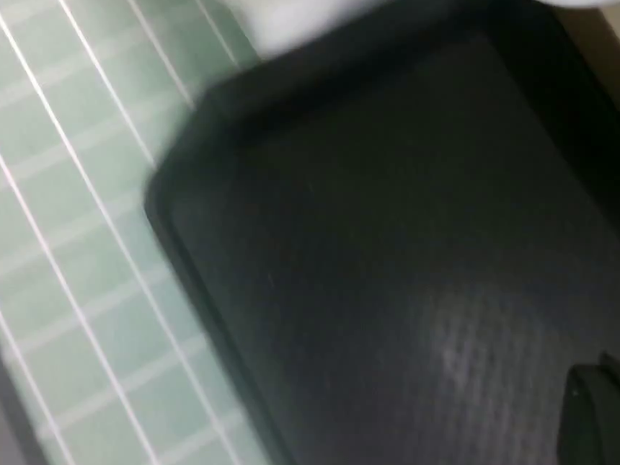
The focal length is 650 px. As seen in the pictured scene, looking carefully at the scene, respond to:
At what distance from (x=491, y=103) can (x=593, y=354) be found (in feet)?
0.581

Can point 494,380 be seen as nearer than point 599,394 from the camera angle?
No

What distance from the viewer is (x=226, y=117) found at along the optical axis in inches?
15.73

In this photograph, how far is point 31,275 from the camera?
0.405 metres

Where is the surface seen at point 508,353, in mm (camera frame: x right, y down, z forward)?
(123, 76, 397)

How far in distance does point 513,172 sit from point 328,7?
15.9 cm

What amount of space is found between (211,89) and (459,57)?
16.7cm

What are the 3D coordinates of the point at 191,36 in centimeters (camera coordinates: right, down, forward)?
(-7.7, -12.8, 44.2)

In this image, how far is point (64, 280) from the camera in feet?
1.329

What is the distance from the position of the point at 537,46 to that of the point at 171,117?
0.817 ft

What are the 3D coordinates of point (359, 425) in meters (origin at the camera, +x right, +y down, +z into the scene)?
(0.029, 0.115, 0.387)

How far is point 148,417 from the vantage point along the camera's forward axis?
38.9 centimetres

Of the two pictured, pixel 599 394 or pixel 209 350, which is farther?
pixel 209 350

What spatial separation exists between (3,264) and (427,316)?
0.835 feet

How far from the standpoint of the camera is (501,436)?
385 millimetres

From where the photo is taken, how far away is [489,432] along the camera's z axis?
386 mm

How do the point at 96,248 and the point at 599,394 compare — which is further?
the point at 96,248

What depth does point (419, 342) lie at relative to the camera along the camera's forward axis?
0.398 metres

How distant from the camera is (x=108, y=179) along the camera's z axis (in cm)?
41.9

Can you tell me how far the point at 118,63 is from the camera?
0.437 meters

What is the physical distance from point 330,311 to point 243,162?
0.109m
